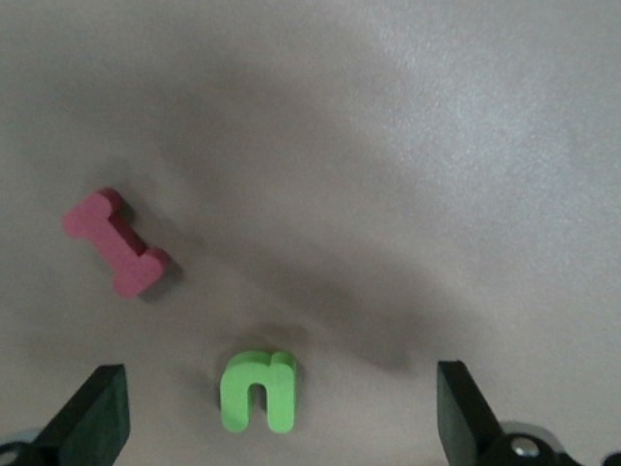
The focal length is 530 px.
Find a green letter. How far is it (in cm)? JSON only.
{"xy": [275, 371], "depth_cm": 16.2}
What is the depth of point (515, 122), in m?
0.155
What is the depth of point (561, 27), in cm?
15.1
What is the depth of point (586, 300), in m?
0.164
